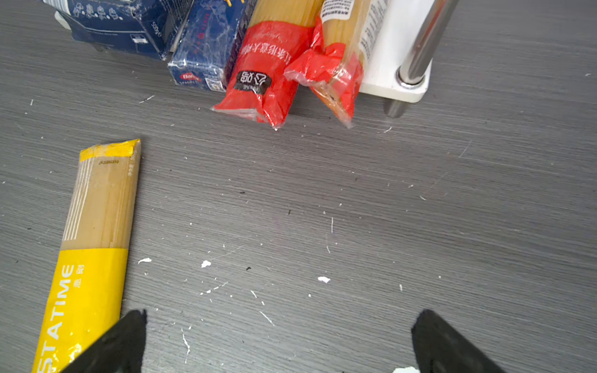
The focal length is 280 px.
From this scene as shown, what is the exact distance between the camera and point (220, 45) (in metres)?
0.28

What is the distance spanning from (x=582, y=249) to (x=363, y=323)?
0.795ft

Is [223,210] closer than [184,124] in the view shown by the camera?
Yes

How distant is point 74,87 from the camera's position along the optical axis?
395 millimetres

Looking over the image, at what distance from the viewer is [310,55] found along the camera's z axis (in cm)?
25.6

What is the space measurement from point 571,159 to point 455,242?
0.17m

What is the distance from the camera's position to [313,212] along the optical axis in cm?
33.4

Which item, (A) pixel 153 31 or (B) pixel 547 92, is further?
(B) pixel 547 92

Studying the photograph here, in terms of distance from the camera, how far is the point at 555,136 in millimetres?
346

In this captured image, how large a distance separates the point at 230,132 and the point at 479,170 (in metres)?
0.31

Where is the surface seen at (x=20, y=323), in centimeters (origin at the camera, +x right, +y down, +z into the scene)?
(-32.3, 14.8, 31.2)

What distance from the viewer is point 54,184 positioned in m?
0.35

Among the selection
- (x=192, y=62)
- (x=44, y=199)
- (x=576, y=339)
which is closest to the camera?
(x=192, y=62)

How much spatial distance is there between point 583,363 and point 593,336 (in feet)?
0.09

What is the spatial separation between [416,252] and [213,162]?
0.858 feet

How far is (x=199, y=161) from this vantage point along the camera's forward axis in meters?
0.36

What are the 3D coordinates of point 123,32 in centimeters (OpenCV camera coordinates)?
(-19.5, -16.0, 28.3)

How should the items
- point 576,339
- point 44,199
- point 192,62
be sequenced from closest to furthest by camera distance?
point 192,62, point 576,339, point 44,199

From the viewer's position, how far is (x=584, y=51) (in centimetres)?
37.5

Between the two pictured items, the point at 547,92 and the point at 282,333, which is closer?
the point at 282,333

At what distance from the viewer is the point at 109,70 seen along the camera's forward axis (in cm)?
40.0

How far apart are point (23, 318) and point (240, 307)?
0.844ft

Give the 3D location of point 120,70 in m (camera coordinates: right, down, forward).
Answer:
(-0.276, -0.167, 0.399)
